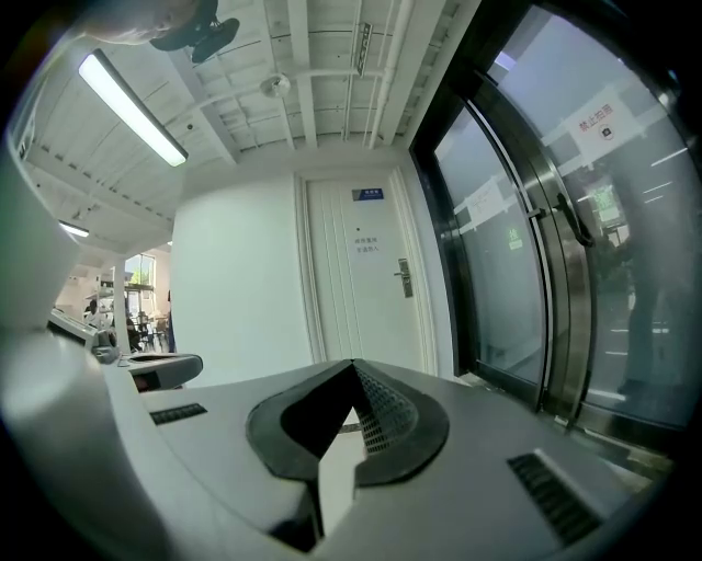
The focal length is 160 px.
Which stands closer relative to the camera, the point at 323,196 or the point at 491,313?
the point at 491,313

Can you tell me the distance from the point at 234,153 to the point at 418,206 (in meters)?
1.930

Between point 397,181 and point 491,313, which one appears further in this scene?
point 397,181

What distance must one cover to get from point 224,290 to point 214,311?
0.207 m

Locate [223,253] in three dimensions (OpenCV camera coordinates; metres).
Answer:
(-1.116, -0.225, 1.197)

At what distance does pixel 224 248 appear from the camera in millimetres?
1202

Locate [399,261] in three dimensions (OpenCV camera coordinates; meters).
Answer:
(0.400, -0.158, 1.373)

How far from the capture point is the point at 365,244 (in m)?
1.360

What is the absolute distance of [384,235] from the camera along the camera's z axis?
1.382 m

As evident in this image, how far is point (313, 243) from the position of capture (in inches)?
52.06

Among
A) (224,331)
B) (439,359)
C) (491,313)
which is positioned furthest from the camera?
(439,359)

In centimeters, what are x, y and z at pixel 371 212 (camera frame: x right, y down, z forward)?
(16.2, -60.0, 138.9)

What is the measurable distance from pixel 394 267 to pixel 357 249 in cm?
35.1

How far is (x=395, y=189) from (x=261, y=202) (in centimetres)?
122.7

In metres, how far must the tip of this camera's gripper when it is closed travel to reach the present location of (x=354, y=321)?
1.227

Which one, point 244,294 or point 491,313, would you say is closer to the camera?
point 491,313

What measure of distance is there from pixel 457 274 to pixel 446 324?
456 millimetres

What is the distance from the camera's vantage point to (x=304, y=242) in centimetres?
128.2

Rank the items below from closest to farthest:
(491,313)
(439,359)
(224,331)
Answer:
(491,313)
(224,331)
(439,359)

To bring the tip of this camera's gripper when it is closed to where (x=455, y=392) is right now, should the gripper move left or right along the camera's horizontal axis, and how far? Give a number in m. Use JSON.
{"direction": "right", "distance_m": 0.055}

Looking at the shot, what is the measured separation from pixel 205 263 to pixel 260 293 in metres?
0.626

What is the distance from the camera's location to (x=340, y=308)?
1299mm

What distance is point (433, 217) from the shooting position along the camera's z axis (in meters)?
1.377

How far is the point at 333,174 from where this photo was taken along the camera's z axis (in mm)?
1363

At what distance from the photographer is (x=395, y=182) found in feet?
4.619

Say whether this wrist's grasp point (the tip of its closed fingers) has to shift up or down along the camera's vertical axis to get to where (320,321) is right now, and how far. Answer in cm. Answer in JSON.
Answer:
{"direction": "down", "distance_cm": 27.8}

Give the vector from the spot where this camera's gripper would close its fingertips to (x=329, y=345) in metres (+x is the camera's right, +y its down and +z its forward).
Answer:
(-0.180, 0.478, 1.157)
